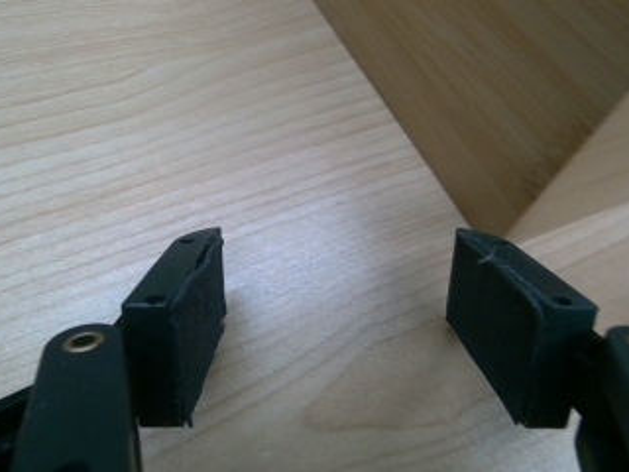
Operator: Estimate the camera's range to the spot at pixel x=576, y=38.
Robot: around 78 mm
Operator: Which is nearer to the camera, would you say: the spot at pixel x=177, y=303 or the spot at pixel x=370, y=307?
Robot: the spot at pixel x=177, y=303
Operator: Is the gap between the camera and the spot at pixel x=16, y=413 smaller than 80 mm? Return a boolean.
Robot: true
